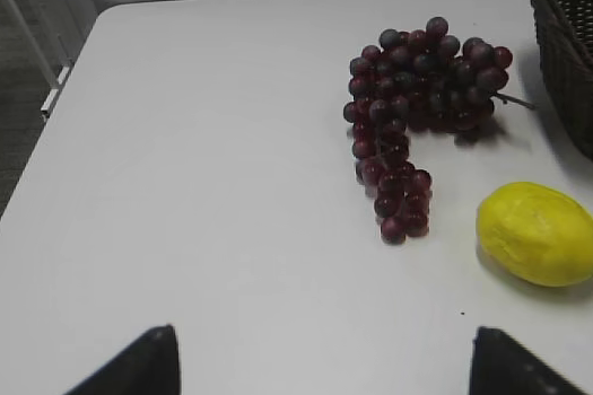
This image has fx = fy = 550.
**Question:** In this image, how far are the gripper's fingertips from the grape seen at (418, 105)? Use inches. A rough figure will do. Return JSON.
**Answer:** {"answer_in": 15}

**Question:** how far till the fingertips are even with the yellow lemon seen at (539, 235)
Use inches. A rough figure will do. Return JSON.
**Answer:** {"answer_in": 9}

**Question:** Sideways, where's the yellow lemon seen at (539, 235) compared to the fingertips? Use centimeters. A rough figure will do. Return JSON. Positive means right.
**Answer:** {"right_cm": 14}

